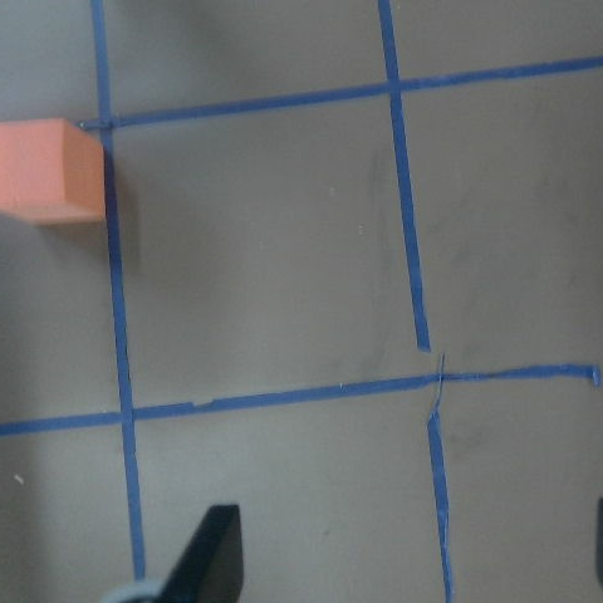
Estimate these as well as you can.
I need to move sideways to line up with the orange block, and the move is 25.2 cm to the left.
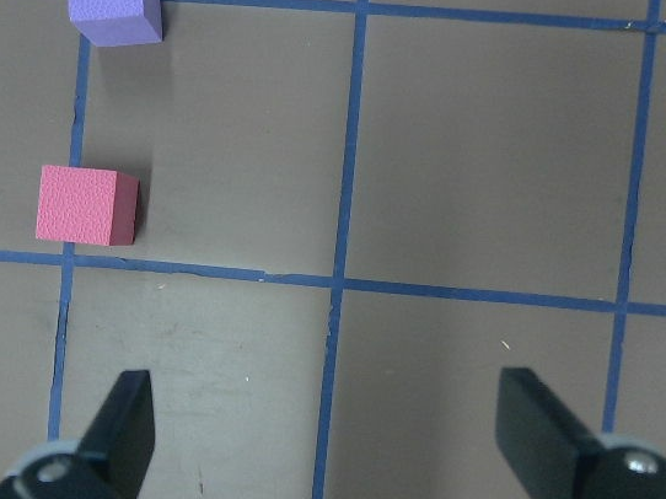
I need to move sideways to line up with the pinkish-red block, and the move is 17.2 cm to the left.
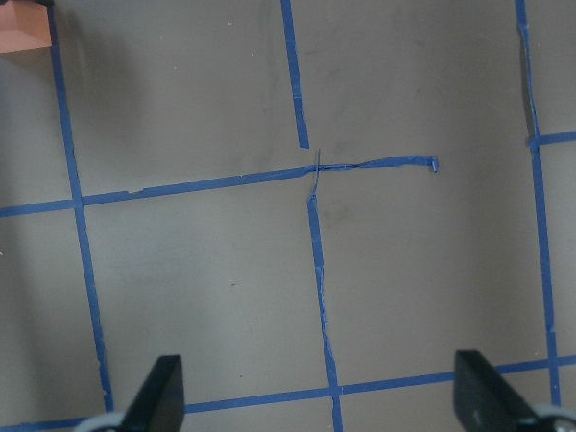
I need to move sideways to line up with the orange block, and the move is 25.6 cm to the left.
